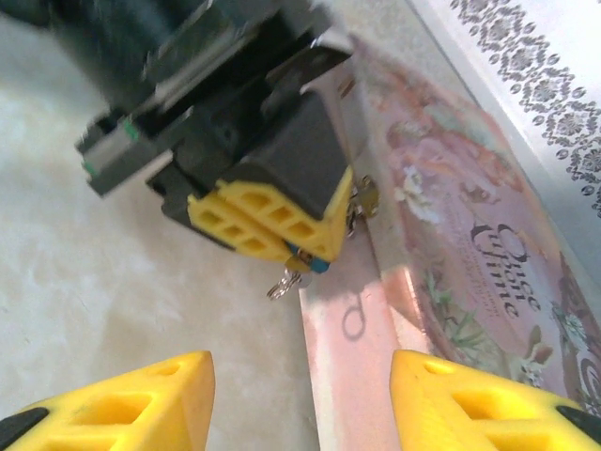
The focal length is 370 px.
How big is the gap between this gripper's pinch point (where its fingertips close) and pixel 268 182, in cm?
5.8

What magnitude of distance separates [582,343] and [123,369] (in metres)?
0.250

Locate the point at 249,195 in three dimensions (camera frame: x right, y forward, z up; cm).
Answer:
(-1.8, 12.9, 1.2)

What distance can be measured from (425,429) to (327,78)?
19.9 cm

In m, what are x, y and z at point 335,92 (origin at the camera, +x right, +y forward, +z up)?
(0.020, 0.215, 0.080)

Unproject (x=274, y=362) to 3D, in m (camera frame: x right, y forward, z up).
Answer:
(-0.014, 0.205, -0.074)

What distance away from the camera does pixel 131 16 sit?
102 millimetres

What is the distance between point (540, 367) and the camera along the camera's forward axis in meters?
0.177

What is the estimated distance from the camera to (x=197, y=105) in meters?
0.106

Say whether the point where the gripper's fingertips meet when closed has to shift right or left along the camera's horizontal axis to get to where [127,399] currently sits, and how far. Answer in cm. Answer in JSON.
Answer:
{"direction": "left", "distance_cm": 3.4}

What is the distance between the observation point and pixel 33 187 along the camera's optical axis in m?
0.183

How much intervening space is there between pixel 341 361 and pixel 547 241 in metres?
0.179

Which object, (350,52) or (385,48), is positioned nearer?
(350,52)

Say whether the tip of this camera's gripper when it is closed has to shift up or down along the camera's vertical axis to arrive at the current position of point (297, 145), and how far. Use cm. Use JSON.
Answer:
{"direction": "up", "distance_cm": 6.4}

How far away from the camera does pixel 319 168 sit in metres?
0.135

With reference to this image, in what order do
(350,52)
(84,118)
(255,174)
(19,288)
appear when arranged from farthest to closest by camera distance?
(84,118) > (350,52) > (19,288) > (255,174)

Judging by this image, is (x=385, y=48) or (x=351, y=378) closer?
(x=351, y=378)

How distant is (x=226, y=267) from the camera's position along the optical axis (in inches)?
8.56

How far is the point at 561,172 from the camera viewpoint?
0.520 m

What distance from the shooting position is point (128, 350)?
0.171 metres

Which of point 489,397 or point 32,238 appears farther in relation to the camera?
point 32,238

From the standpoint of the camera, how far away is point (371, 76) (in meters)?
0.221

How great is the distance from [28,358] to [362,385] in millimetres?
143

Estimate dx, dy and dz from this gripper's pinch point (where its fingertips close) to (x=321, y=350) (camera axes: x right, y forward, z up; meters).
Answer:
(0.011, 0.103, -0.029)

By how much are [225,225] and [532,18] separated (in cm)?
60.1

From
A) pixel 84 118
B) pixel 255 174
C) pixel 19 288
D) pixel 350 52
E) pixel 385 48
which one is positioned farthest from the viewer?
pixel 385 48

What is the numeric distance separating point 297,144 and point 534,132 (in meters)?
0.548
